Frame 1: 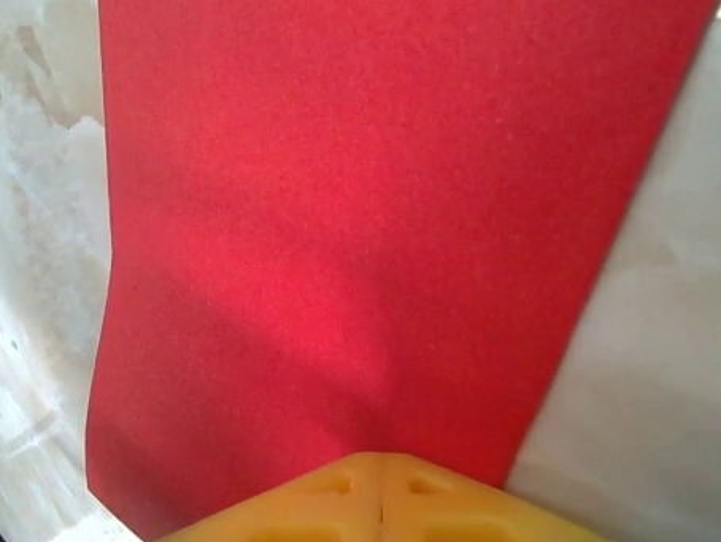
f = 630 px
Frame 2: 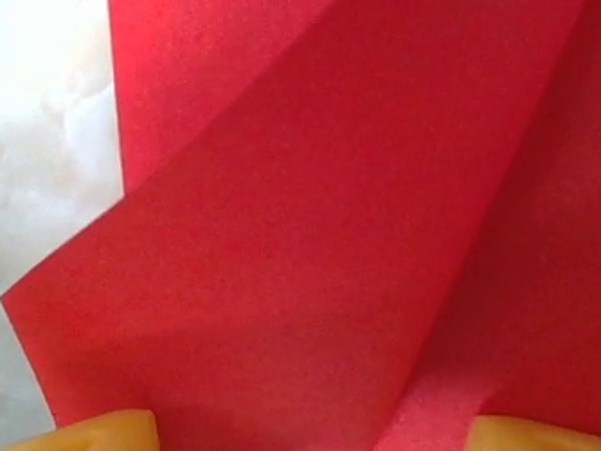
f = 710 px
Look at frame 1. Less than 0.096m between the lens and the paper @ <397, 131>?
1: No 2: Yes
2
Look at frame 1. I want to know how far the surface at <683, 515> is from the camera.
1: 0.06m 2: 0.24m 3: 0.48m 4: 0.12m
1
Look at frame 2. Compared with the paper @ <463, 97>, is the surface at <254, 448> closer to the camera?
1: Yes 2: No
2
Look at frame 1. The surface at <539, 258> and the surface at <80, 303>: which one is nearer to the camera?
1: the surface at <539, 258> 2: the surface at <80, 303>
1
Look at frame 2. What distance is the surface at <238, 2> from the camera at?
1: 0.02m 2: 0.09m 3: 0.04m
2
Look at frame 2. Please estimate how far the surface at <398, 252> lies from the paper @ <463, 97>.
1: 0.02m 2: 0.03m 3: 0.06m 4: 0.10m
1
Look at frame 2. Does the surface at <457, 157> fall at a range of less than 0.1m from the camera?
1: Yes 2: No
1
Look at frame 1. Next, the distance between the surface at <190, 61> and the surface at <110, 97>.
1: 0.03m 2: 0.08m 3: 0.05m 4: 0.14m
1
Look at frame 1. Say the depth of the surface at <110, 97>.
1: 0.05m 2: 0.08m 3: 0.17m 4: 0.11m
4
